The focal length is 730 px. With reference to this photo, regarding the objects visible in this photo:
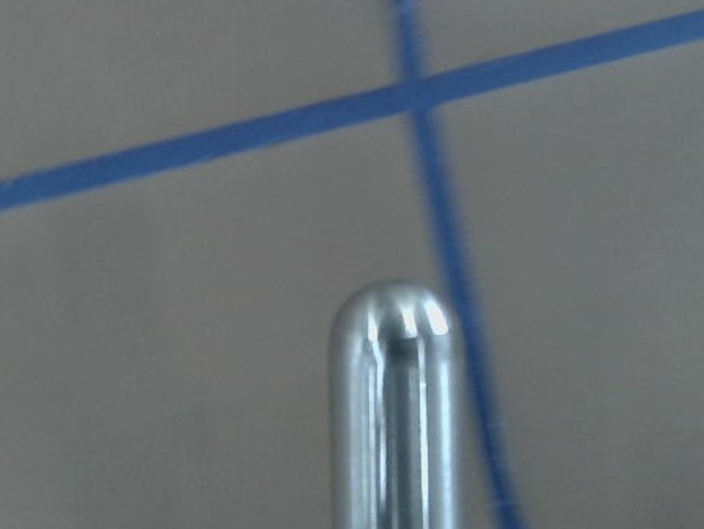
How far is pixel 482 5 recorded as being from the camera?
260mm

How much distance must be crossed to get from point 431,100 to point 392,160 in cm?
2.6

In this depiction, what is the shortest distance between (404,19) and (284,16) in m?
0.042

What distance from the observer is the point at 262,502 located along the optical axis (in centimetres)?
25.0

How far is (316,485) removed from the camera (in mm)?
252

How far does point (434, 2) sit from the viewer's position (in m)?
0.259

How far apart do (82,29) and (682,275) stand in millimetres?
228

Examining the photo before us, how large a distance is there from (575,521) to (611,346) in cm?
6.2

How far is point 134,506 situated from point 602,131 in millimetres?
207

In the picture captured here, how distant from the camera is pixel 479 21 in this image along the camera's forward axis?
260 mm

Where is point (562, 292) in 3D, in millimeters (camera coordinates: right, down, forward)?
(74, 10, 260)

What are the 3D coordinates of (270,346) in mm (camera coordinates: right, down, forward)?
(-28, 28, 252)

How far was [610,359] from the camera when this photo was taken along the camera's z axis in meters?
0.261

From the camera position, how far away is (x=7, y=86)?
247 millimetres

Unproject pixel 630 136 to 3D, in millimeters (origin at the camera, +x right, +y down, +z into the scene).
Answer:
(100, -46, 264)

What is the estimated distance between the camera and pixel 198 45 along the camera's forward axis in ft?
0.828

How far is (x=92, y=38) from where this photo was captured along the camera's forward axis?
0.819ft

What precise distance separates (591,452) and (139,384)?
0.516 ft
